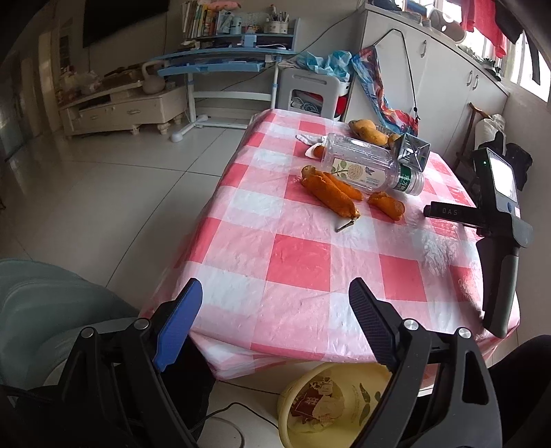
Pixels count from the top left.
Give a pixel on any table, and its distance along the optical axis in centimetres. x=296, y=262, 19 cm
